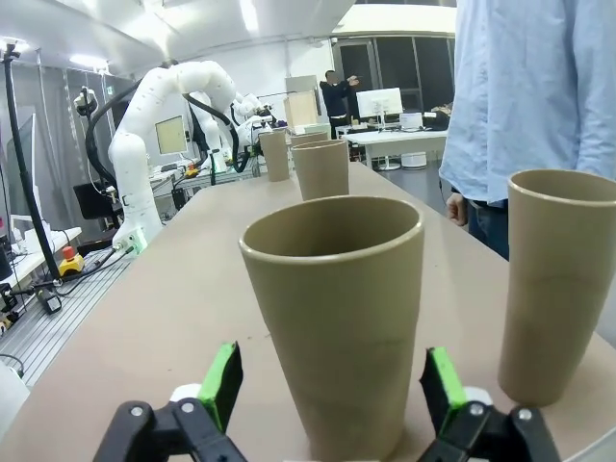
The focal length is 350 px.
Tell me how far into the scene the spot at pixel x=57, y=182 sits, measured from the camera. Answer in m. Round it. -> 3.82
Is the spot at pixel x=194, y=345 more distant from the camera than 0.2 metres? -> Yes.
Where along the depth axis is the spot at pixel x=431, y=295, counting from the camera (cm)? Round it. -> 33
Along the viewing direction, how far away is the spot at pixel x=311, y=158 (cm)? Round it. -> 51
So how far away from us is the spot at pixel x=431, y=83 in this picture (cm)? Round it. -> 518
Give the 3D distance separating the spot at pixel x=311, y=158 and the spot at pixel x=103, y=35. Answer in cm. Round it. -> 450
